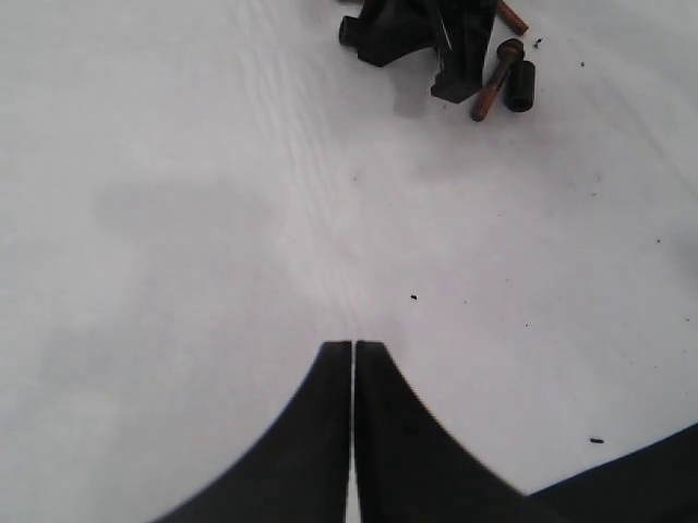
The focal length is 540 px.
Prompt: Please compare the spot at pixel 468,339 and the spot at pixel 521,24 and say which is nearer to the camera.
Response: The spot at pixel 468,339.

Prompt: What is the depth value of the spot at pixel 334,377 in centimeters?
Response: 9.7 cm.

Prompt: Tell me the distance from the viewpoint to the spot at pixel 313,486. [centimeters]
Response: 6.5 cm.

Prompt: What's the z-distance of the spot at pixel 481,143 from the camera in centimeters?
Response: 37.9 cm.

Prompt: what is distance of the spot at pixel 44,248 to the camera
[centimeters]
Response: 27.3 cm.

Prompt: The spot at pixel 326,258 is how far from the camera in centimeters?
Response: 31.2 cm.

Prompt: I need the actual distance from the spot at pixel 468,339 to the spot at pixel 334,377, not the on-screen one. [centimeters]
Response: 23.3 cm.

